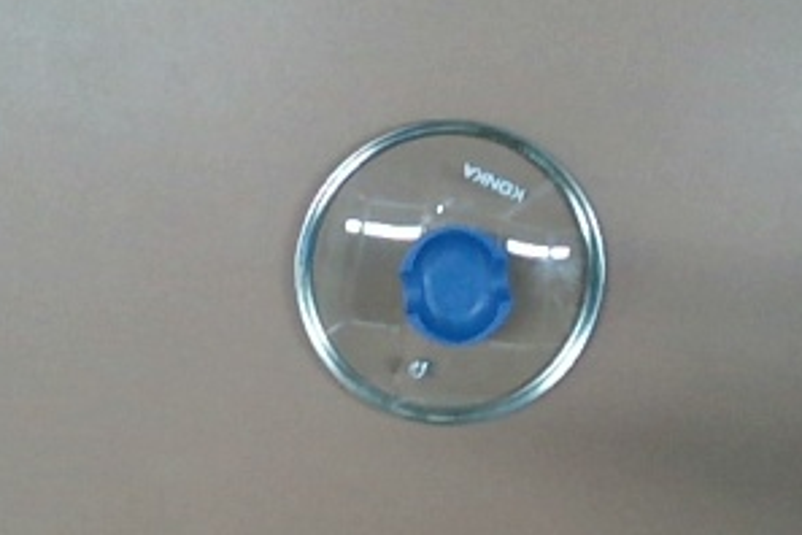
<question>Can you estimate how wide the blue lid knob at pixel (455, 268) actually is in inches? Format: JSON</question>
<answer>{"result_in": 2.1}</answer>
